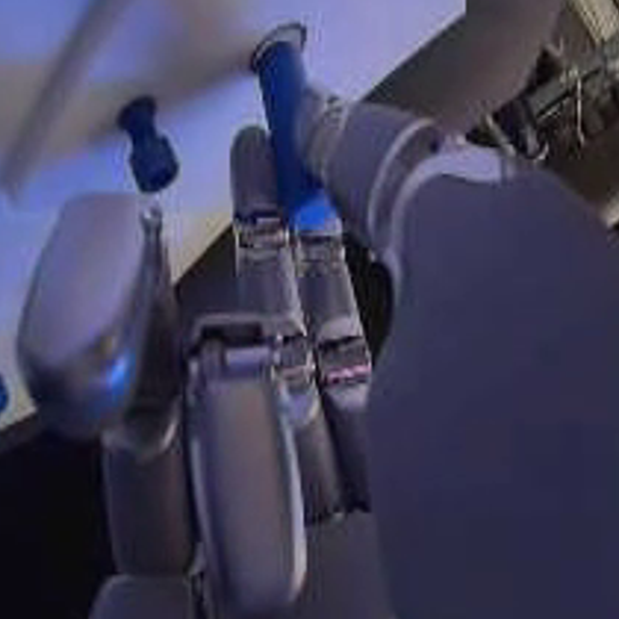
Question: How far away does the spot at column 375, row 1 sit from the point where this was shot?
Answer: 14.1cm

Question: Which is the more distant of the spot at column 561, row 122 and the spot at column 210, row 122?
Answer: the spot at column 561, row 122

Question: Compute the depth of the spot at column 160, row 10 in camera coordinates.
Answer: 8.7cm

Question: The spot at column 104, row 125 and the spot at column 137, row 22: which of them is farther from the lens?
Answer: the spot at column 104, row 125

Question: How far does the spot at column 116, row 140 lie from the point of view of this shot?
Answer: 11.8cm

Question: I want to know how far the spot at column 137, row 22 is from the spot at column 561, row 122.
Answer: 142.7cm

